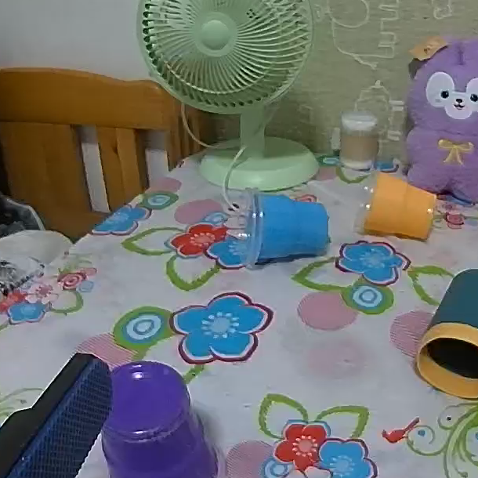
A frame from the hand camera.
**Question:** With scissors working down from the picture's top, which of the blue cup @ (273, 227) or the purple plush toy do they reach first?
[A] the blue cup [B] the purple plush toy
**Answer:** B

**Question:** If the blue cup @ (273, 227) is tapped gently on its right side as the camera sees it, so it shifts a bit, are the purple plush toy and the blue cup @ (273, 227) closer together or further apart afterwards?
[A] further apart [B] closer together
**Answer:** A

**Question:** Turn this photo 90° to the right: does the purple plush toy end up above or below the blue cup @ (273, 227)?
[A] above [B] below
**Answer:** B

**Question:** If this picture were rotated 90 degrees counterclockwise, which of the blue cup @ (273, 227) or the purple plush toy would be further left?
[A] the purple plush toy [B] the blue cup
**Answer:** A

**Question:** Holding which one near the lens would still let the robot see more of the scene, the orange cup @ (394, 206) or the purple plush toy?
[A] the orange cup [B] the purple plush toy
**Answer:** A

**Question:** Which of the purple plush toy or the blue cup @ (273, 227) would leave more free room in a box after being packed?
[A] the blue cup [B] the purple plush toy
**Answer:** A

